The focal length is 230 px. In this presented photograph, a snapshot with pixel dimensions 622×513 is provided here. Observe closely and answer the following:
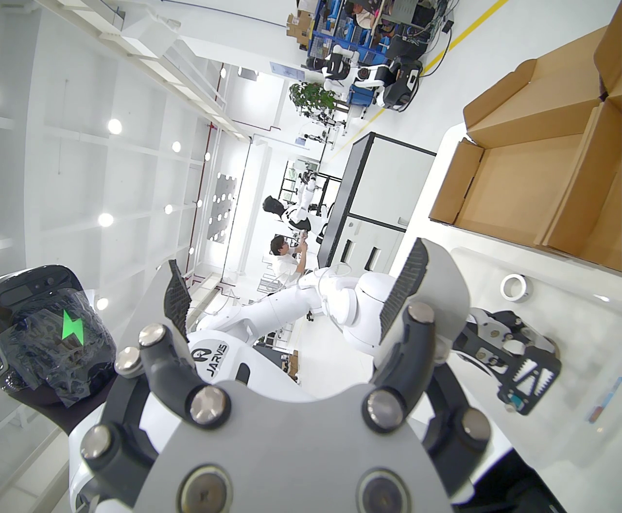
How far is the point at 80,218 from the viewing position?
10.219ft

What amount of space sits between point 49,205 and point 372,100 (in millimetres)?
5017

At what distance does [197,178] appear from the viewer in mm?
5874

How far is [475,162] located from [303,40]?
398.1 centimetres

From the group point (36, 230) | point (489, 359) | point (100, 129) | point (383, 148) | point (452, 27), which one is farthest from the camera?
point (100, 129)

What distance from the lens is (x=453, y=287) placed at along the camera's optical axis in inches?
3.20

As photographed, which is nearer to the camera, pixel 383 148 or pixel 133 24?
pixel 383 148

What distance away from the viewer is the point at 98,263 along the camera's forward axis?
3.573 m

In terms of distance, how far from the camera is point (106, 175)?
334.0 cm

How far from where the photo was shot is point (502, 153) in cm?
49.5

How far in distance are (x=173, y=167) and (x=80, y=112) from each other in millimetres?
2047

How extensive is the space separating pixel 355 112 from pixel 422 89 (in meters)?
1.764

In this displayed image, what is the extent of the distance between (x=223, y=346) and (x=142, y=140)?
473.8 cm

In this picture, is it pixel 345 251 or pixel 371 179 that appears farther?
pixel 345 251

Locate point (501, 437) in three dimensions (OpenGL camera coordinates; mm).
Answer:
(328, -297, -339)

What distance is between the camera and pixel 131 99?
3.438 metres

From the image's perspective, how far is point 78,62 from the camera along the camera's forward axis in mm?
2551

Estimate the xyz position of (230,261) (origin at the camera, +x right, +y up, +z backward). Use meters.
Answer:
(-1.990, -0.278, -6.701)

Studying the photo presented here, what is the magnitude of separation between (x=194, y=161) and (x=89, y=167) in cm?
261.3

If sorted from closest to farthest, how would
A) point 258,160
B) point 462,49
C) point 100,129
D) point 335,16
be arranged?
1. point 462,49
2. point 100,129
3. point 335,16
4. point 258,160

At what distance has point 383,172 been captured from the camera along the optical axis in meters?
1.042

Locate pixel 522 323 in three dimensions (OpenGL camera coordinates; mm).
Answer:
(309, -97, -298)

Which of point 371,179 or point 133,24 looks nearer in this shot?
point 371,179
